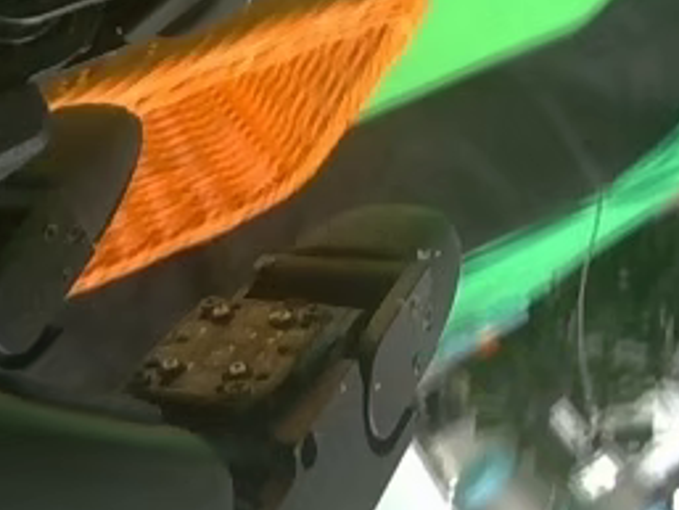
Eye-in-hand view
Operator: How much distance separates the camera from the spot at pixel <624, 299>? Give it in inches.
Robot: roughly 158.4in
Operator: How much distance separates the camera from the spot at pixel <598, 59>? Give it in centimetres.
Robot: roughly 113.9cm
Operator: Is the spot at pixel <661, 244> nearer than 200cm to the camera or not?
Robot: no
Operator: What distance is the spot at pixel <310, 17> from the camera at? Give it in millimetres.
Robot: roughly 338mm
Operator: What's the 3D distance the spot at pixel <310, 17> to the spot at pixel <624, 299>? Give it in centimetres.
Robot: roughly 384.9cm
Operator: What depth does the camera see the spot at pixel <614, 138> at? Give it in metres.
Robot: roughly 1.120m
